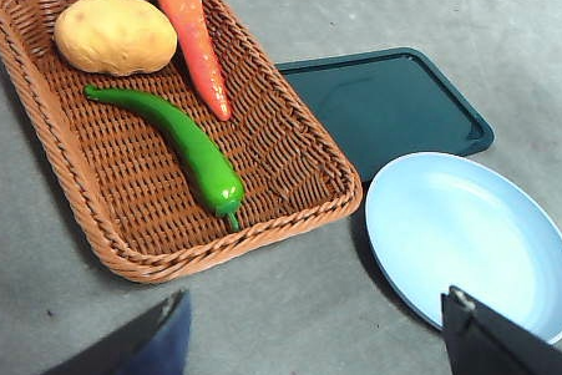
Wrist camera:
Question: Is the blue plate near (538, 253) located on the left relative to the gripper in this image?
Answer: No.

Question: Is the carrot located on the left relative to the gripper in this image?
Answer: Yes.

Question: Is the pepper located on the left relative to the gripper in this image?
Answer: Yes.

Question: Is the potato located on the left relative to the gripper in this image?
Answer: Yes.

Question: Is the basket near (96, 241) located on the left relative to the gripper in this image?
Answer: Yes.

Question: At what distance from the camera does the potato appear? Tell me briefly.
Answer: Depth: 17.5 inches.

Question: Measure how far the potato sits above or below the gripper's centerline in the wrist view. Tell me briefly.
Answer: Target offset 1.3 inches up.

